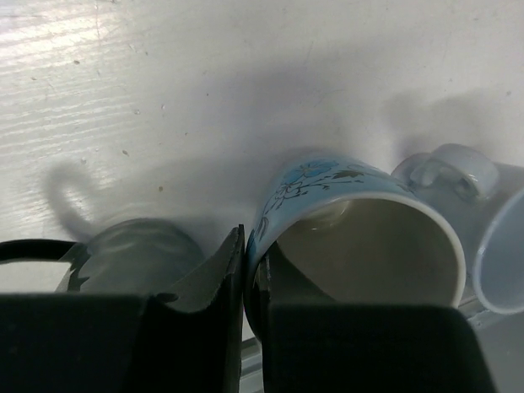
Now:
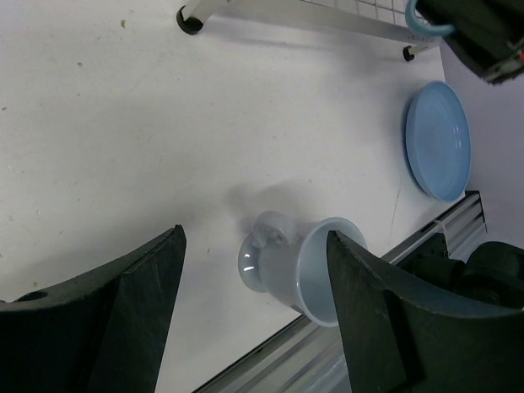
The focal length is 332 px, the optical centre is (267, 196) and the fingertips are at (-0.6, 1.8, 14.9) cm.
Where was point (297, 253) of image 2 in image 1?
[492, 213]
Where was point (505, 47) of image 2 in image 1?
out of view
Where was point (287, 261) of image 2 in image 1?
[470, 216]
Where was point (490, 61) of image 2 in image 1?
out of view
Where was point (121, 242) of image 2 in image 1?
[251, 150]
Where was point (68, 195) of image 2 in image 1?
[195, 88]
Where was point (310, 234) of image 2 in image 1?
[520, 194]
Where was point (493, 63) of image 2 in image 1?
out of view
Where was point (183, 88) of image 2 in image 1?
out of view
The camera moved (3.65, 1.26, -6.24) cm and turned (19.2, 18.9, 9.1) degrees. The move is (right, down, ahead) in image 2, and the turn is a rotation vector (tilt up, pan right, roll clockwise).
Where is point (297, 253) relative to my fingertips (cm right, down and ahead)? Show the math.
Same point in image 1: (492, 213)
Lens distortion: small
Corrected for the turn = (492, 213) rotated by (-19.2, -18.9, -9.1) degrees = (373, 294)
Disparity in x = 373 - 297 = 76 px
Pixels from centre = 373 - 267 = 106 px
Depth = (focal length * move right - pixels from centre * move ahead) / disparity = (332 * 3.65 - 106 * (-6.24)) / 76 = (1211.8 - (-661.44)) / 76 = 1873.24 / 76 = 24.6 cm
Right of the camera = (x - centre x) * depth / focal length = (297 - 267) * 24.6 / 332 = 2.2 cm
Down from the camera = (y - centre y) * depth / focal length = (253 - 196) * 24.6 / 332 = 4.2 cm
From the fingertips = (right, down, depth) - fingertips = (2.2, 4.2, 24.6) - (-0.6, 1.8, 14.9) = (2.8, 2.4, 9.7) cm
Would closing now pinch that exact spot? no
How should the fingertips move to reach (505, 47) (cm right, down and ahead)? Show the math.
Same point in image 1: out of view, so can't triangulate
Estimated depth ~ 23.4 cm
Right of the camera ~ 17.0 cm
Down from the camera ~ -10.6 cm
From the fingertips = (right, down, depth) - fingertips = (17.0, -10.6, 23.4) - (-0.6, 1.8, 14.9) = (17.6, -12.4, 8.5) cm
Would closing now pinch that exact spot? no
